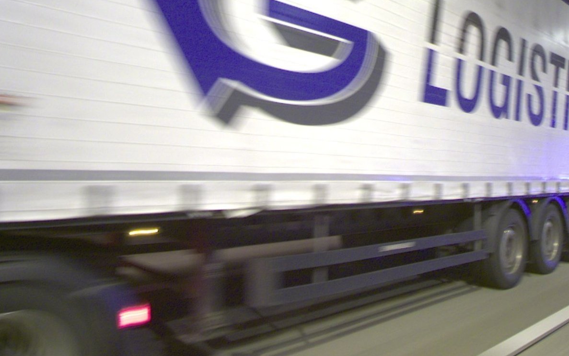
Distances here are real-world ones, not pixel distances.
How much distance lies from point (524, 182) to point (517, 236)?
2.53ft

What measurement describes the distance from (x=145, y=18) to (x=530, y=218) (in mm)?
5566

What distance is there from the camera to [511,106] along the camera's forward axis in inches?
226

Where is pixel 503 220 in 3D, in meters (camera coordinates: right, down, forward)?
(2.57, 0.48, 5.81)

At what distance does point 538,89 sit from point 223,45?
4.99 metres

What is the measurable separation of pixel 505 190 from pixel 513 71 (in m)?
1.39

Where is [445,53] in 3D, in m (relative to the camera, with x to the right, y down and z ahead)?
(1.54, -1.16, 4.68)

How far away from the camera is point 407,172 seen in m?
4.21

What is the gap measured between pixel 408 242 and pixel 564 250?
7.52 ft

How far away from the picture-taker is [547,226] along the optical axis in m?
6.66

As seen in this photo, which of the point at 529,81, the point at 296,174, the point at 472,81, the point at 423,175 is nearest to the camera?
the point at 296,174

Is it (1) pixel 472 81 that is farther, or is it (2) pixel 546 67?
(2) pixel 546 67

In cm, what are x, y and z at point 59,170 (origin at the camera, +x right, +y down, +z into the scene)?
(-104, -4, 213)

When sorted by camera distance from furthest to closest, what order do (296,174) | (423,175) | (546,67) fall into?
(546,67), (423,175), (296,174)

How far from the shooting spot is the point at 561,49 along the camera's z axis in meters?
6.85

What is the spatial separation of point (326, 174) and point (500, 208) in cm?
342

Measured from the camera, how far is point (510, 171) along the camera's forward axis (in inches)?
226

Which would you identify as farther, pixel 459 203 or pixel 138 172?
pixel 459 203

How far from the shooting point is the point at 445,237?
6817 millimetres

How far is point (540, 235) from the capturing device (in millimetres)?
6650

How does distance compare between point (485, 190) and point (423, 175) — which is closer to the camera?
point (423, 175)

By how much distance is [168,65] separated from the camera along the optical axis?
8.57 ft

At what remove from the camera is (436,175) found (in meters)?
4.53
